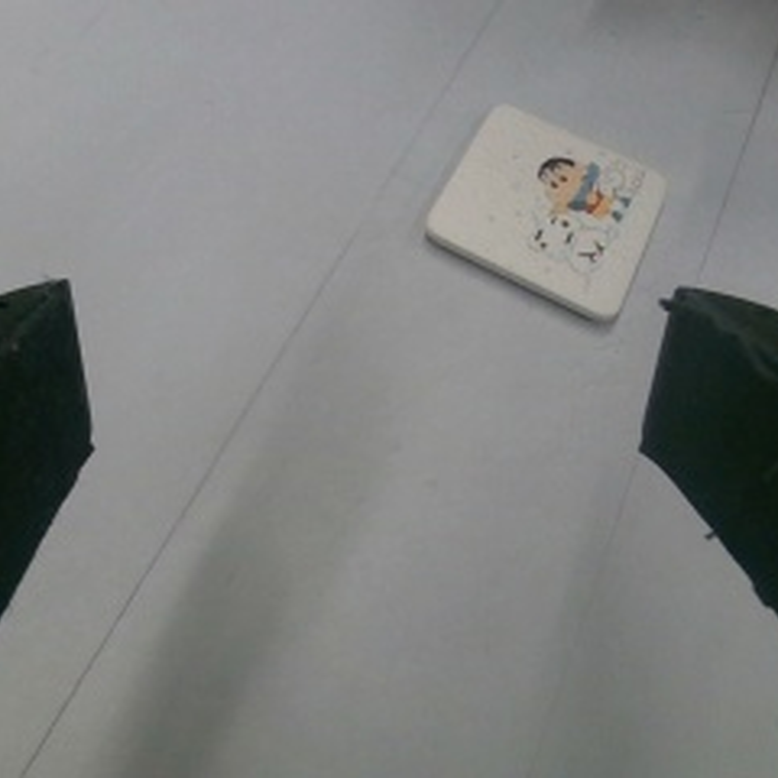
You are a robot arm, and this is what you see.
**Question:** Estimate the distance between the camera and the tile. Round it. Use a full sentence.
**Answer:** Seen from the camera, the tile lies at a depth of 20 cm.

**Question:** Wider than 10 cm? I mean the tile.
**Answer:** Nope.

